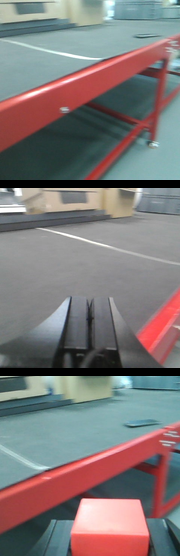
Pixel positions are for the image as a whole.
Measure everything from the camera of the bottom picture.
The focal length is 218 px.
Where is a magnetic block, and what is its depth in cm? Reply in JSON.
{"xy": [109, 546], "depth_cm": 9.6}
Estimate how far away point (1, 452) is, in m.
0.795
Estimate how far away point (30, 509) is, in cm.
58.2
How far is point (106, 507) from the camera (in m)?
0.114
